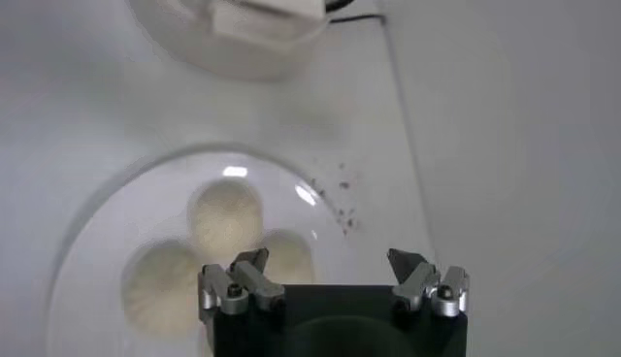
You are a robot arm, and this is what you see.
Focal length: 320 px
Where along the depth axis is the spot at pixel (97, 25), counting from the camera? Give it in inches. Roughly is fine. 15
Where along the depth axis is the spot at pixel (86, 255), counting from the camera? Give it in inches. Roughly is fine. 12
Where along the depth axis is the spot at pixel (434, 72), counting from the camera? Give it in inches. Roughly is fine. 20
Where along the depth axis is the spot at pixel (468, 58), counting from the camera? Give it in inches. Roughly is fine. 18
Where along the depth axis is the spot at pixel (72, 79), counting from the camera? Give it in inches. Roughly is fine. 14
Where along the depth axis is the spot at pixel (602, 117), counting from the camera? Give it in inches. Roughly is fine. 13
